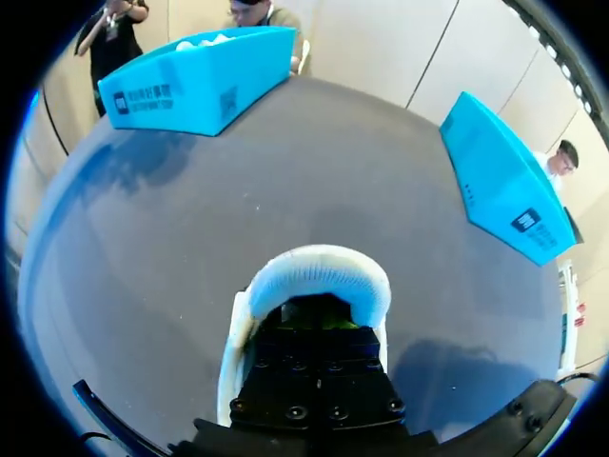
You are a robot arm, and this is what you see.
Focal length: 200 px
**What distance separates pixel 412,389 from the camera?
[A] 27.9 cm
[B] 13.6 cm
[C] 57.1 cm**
B

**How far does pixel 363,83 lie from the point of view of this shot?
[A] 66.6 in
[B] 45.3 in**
B

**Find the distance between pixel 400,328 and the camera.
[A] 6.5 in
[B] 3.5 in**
A

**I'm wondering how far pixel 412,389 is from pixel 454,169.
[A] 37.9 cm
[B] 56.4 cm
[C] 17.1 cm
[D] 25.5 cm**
A

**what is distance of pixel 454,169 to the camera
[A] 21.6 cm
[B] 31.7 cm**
B

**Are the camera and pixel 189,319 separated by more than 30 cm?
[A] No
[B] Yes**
A

